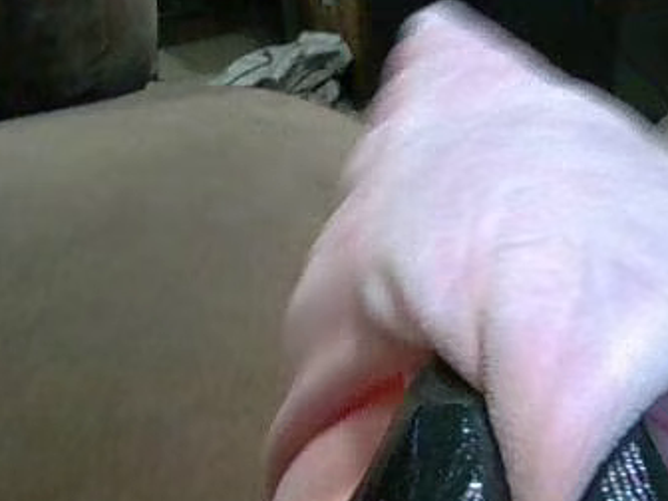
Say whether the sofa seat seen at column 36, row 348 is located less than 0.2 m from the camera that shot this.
nope
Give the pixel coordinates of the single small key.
no single small key in this image
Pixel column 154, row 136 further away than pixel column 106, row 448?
yep
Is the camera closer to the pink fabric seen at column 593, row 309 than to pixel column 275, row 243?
yep
